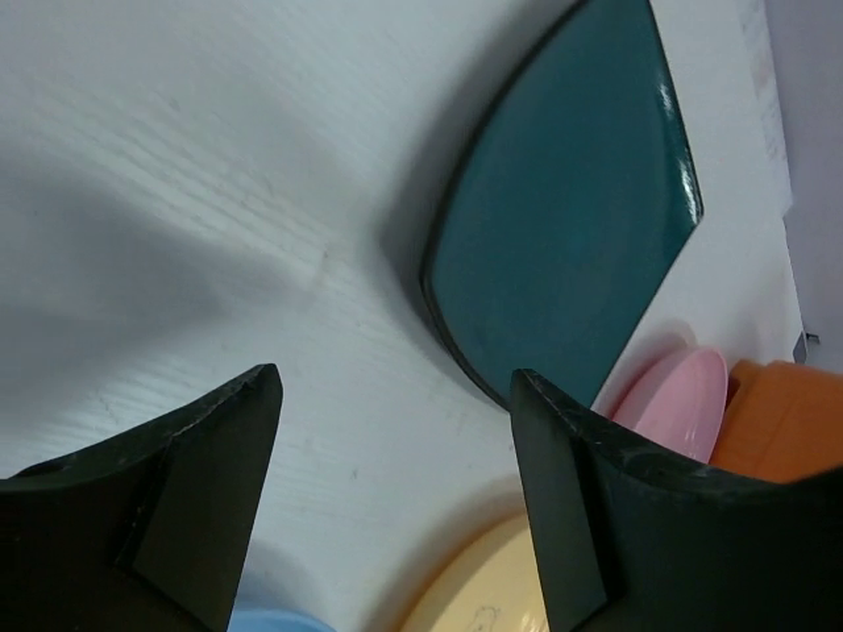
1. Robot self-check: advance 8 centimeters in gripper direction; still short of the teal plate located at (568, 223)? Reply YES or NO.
YES
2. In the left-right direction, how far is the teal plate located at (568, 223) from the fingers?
It comes to 8.0 centimeters to the right.
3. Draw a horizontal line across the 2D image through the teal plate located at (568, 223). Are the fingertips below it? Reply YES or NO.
YES.
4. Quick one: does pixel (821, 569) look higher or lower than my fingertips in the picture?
Pixel (821, 569) is lower in the picture.
